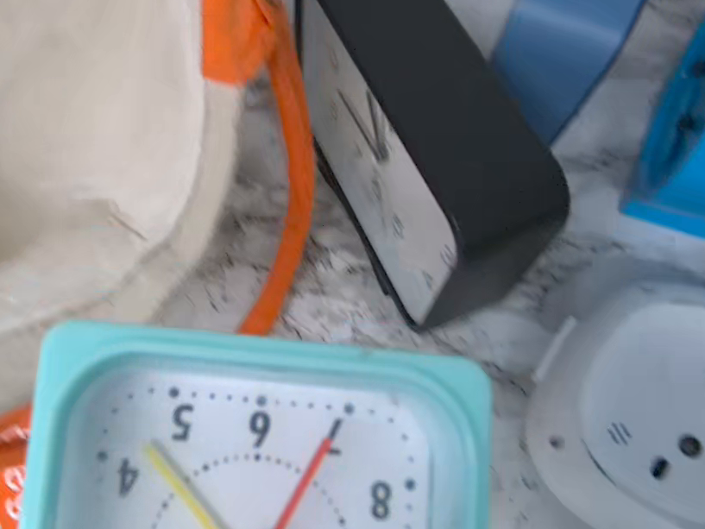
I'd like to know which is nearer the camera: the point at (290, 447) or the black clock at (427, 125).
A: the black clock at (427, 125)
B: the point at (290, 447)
B

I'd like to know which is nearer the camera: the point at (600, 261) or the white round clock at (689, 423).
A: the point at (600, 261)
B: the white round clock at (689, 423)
B

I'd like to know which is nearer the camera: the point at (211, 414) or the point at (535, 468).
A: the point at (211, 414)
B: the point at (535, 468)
A

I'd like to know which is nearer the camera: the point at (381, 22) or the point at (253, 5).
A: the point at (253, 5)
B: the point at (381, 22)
A

